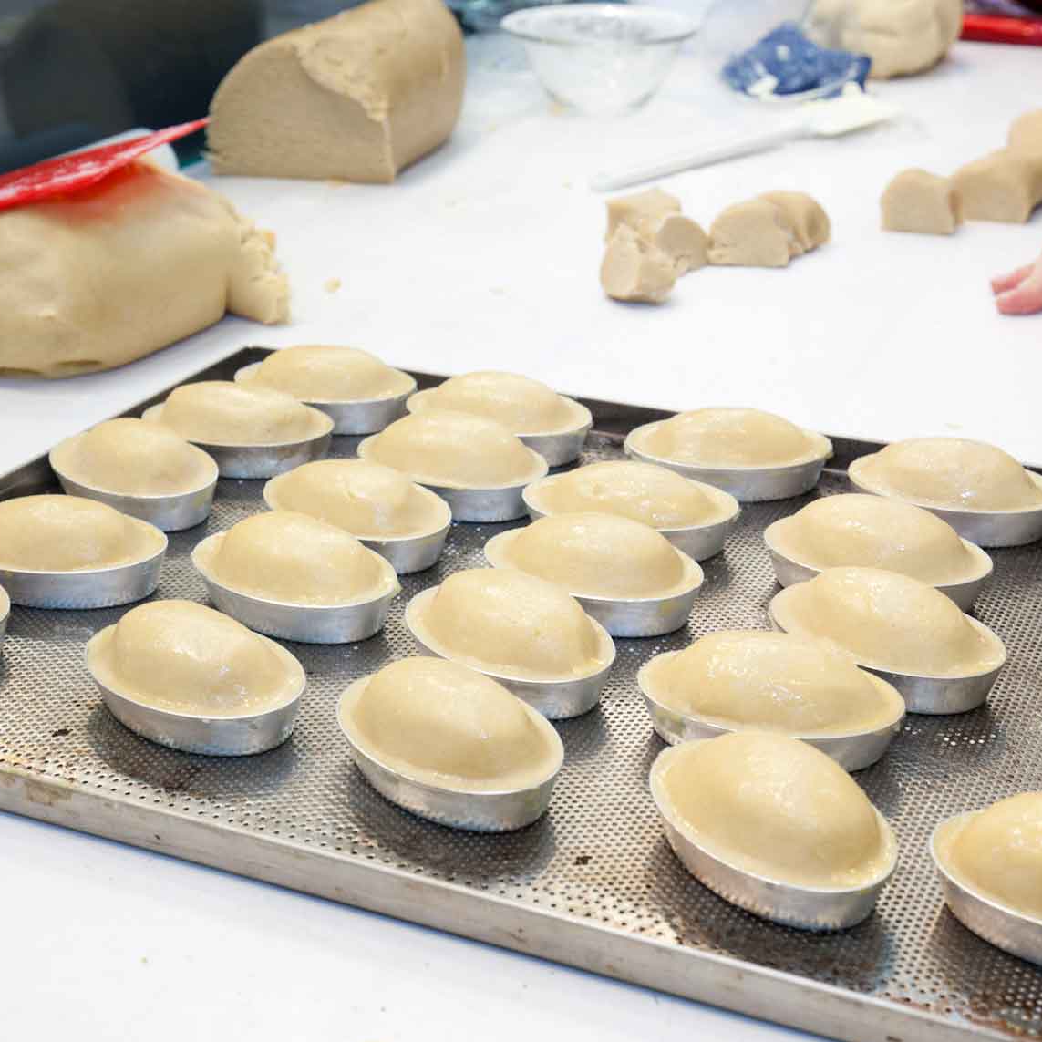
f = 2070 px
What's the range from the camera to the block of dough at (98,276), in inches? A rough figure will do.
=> around 43 in
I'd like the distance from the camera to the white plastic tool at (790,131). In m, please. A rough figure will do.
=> around 1.62 m
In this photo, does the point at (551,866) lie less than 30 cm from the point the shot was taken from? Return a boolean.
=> false
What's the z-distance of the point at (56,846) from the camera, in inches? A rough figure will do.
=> around 30 in
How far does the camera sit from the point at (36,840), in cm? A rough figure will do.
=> around 77 cm
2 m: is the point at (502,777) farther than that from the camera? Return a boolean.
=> false
